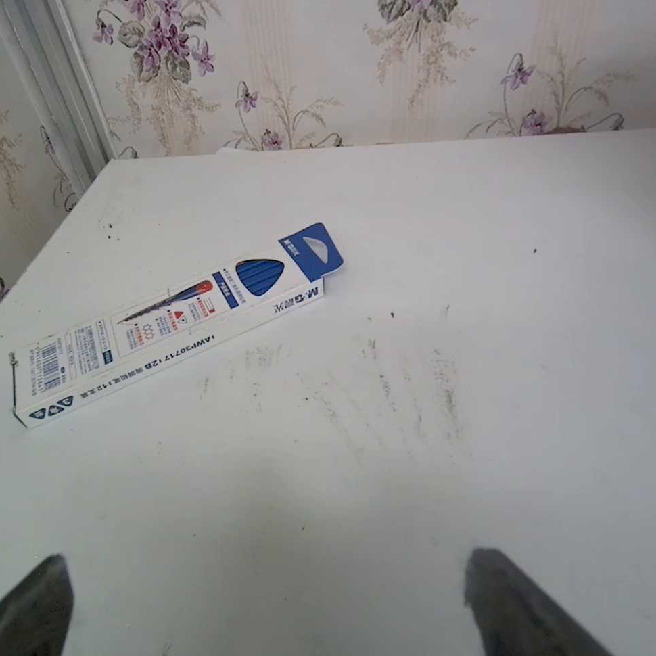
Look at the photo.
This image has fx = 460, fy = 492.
Tip to tip, the pencil box at pixel [175, 330] measures about 19.8 cm.
